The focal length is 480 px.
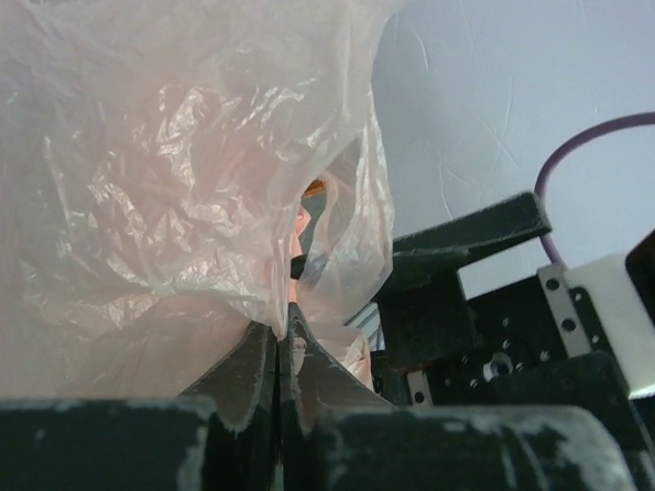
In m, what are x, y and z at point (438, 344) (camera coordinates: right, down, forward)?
(0.056, 0.050, 0.247)

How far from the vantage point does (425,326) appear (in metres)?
0.25

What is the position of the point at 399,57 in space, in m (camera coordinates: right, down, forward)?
(0.113, -0.304, 0.787)

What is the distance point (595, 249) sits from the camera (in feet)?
2.42

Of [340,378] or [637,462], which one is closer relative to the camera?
[340,378]

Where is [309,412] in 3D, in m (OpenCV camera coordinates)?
(-0.003, 0.024, 0.069)

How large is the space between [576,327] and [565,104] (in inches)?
23.12

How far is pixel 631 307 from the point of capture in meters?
0.22

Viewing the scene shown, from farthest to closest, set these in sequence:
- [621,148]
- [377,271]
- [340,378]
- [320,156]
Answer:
[621,148], [377,271], [320,156], [340,378]

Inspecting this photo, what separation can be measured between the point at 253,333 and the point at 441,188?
737mm

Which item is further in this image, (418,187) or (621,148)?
(418,187)

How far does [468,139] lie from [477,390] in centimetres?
60.4

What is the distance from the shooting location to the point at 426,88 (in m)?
0.78

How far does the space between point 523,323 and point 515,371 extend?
0.03m

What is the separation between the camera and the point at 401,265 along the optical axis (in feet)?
0.78

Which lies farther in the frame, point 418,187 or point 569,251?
point 418,187

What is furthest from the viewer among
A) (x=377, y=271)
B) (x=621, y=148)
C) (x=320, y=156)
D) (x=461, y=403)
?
(x=621, y=148)

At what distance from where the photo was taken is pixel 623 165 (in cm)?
69.7

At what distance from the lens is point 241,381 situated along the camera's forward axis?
0.08 meters

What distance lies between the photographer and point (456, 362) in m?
0.25

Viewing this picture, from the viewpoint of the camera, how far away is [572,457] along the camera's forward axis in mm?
32

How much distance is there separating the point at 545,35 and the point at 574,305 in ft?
1.98

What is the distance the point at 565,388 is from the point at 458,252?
72 millimetres
